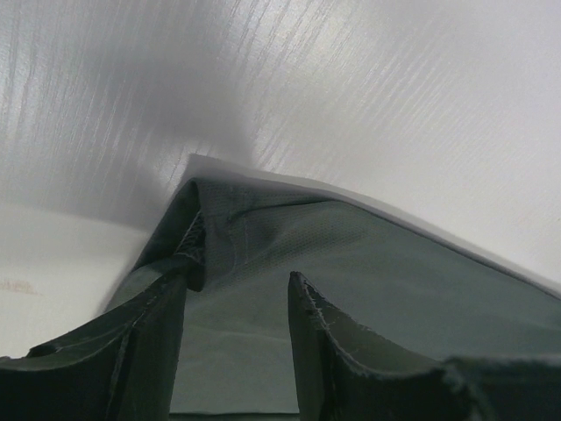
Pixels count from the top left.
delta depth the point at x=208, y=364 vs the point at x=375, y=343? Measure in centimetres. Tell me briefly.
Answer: That's about 13.6 cm.
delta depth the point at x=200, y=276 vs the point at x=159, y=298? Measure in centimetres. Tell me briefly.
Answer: That's about 6.3 cm.
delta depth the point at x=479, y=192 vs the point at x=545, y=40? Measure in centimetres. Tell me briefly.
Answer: That's about 5.0 cm.
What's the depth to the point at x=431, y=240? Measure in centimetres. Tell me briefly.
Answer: Estimated at 21.2 cm.
